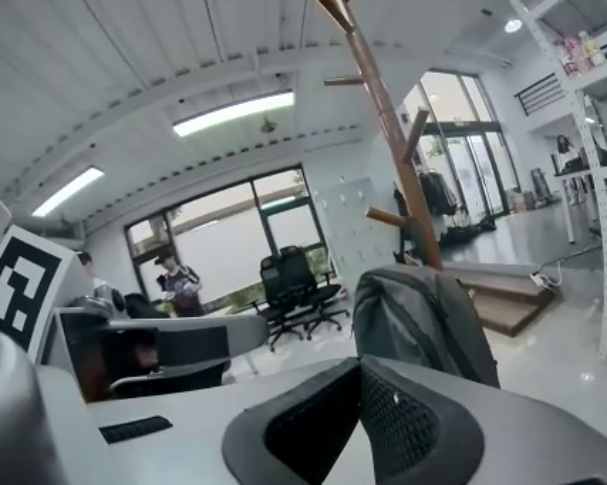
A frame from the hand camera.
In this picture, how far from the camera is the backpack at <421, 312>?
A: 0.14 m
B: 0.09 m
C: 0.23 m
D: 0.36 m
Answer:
C
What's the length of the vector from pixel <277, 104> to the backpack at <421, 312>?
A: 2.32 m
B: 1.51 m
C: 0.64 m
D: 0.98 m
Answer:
A
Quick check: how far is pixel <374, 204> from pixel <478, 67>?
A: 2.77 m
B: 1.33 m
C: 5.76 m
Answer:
C
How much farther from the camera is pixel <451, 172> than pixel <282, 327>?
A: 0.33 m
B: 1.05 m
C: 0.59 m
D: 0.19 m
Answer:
B
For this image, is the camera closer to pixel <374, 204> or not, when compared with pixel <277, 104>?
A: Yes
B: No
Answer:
B
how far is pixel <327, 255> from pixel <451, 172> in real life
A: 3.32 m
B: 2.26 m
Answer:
A
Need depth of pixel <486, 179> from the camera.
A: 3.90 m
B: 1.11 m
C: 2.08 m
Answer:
A
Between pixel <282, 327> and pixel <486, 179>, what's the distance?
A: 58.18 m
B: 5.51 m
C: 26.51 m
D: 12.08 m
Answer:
B
